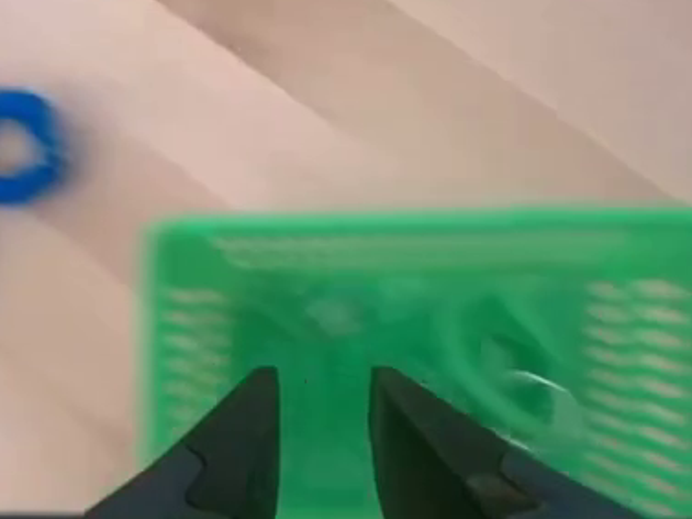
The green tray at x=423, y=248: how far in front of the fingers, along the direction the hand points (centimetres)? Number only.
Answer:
8.3
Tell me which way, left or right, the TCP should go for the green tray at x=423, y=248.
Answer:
right
